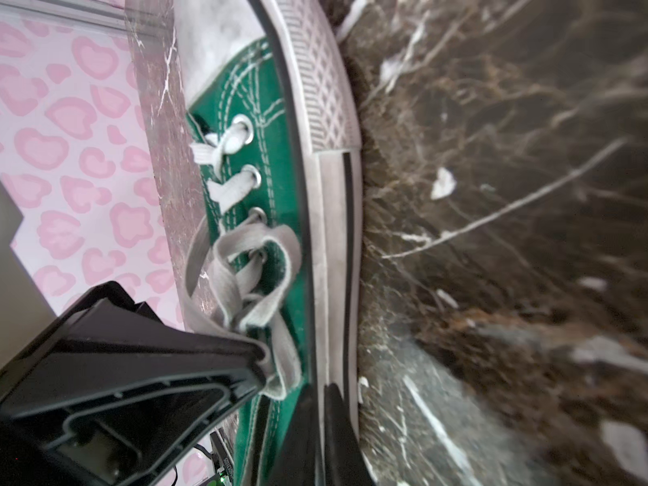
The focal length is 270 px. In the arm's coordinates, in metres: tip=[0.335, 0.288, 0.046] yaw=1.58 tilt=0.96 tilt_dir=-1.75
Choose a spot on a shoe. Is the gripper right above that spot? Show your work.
Shoe: pixel (272, 120)
Going straight down, the gripper lands at: (382, 357)
Gap right in the image ~ -0.030 m
Gap up in the image ~ 0.086 m
Image right, in the arm's axes = (cos(yaw), sin(yaw)) = (cos(1.58), sin(1.58)) = (-0.009, 1.000)
Image up, in the arm's axes = (-sin(yaw), cos(yaw)) = (-1.000, -0.009)
Move = gap right * image right + gap up * image up = -0.030 * (-0.009, 1.000) + 0.086 * (-1.000, -0.009) = (-0.086, -0.031) m
New position = tip + move = (0.335, 0.288) + (-0.086, -0.031) = (0.249, 0.257) m
Length of the move = sqrt((-0.086)**2 + (-0.031)**2) = 0.091 m
Lined up (within 0.02 m)? 0.091 >= 0.02, so no
